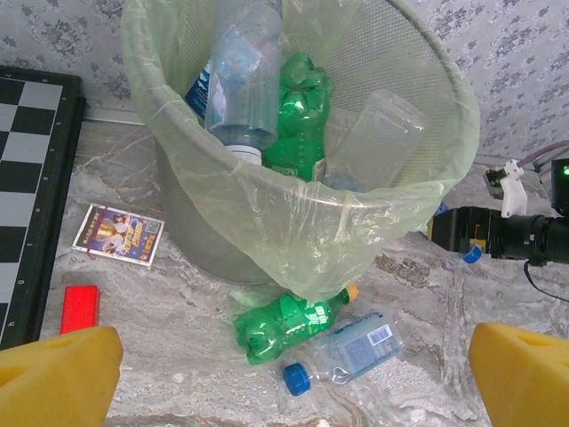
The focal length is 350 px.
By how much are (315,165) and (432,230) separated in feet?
0.853

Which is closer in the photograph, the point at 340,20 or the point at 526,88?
the point at 340,20

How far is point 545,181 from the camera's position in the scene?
0.804 m

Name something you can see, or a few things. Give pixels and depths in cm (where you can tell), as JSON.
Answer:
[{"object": "blue-capped bottle", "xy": [351, 351], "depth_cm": 40.0}, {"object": "green soda bottle", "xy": [289, 322], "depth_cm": 39.2}, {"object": "squat clear bottle", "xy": [378, 133]}, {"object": "tall clear bottle", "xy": [244, 71]}, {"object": "pale-green bin", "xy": [356, 231], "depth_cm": 19.8}, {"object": "marble table", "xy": [178, 294], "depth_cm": 42.2}]

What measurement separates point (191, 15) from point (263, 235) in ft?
0.697

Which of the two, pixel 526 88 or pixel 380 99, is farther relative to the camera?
pixel 526 88

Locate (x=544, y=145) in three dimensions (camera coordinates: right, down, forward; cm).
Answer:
(56.1, -15.0, 75.7)

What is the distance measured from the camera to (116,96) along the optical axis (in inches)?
19.57

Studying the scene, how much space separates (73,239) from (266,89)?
0.312 metres

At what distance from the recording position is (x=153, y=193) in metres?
0.467

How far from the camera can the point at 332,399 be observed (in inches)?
16.69

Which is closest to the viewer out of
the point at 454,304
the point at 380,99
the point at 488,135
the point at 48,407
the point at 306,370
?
the point at 48,407

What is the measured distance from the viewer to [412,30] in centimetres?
32.3

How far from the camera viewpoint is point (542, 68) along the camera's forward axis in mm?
547

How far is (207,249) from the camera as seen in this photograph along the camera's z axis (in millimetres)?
361

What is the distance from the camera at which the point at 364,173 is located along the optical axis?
31.9 cm

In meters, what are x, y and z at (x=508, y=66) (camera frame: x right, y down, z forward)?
(0.340, -0.228, 0.533)

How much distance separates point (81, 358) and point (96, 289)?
1.108 ft
